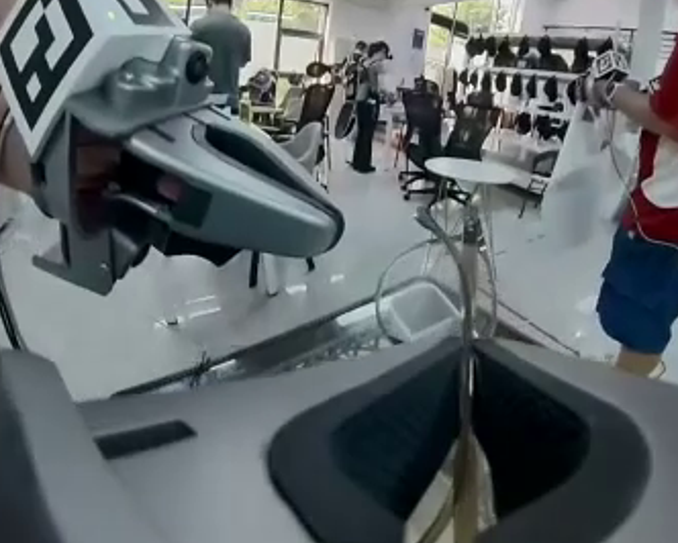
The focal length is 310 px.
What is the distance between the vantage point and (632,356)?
0.643m

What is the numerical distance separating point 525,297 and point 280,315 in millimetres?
1326

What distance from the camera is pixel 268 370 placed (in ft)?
1.649

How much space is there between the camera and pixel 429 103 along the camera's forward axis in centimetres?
251.8

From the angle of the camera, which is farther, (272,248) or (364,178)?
(364,178)

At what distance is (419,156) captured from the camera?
8.814ft

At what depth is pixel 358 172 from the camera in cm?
349.6

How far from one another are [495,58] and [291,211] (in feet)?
12.282

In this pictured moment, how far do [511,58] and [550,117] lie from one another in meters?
0.924

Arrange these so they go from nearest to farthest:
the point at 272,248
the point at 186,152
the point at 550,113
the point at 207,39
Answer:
1. the point at 186,152
2. the point at 272,248
3. the point at 207,39
4. the point at 550,113

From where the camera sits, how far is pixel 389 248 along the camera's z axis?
7.026 ft

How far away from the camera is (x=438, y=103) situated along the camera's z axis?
251.0cm

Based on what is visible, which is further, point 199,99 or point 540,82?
point 540,82

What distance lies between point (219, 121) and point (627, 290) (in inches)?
36.41

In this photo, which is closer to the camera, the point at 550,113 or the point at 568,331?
the point at 568,331

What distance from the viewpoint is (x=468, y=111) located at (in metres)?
2.377

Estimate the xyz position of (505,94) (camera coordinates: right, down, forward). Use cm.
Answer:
(168.1, -188.9, 256.3)

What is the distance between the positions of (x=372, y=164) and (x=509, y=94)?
1878mm

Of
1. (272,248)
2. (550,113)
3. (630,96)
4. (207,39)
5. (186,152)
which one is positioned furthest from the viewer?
(550,113)

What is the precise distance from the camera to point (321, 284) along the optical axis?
6.002 feet

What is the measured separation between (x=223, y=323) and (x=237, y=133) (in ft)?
5.127

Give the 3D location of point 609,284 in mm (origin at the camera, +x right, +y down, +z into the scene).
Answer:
(732, 85, 645)

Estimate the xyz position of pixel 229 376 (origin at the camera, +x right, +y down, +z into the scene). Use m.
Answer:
(-0.166, 0.156, 0.492)
